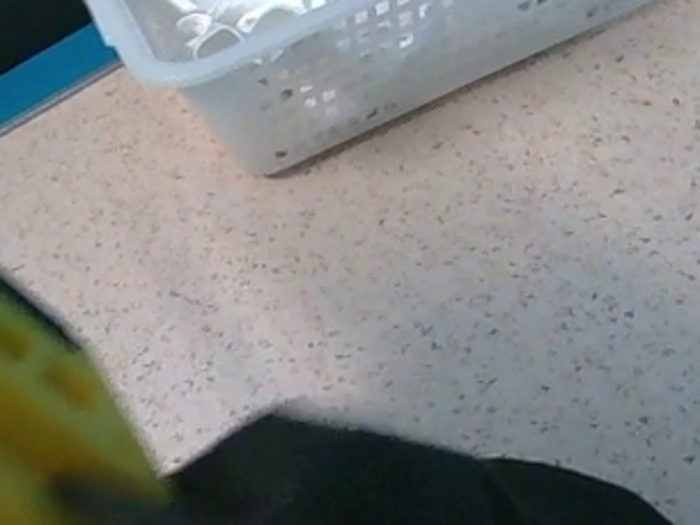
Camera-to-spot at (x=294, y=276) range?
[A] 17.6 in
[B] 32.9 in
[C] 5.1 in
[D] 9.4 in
[A]

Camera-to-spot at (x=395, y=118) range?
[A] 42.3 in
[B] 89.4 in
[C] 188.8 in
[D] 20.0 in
[D]

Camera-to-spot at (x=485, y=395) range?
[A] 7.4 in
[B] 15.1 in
[B]

